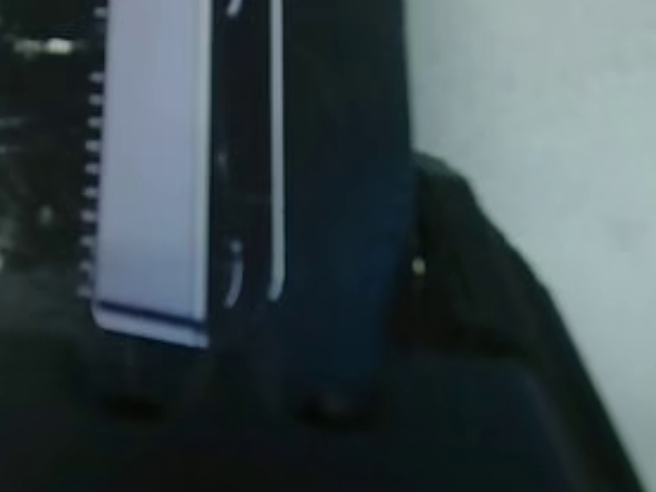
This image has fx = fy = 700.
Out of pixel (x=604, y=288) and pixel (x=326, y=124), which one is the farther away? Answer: pixel (x=604, y=288)
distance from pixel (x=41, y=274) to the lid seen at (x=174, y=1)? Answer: 0.039 m
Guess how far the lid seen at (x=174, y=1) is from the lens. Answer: 0.088 m
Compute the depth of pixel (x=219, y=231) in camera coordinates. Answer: 0.084 m
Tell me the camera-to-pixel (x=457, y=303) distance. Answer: 0.086 m
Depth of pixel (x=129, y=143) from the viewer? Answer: 0.084 m
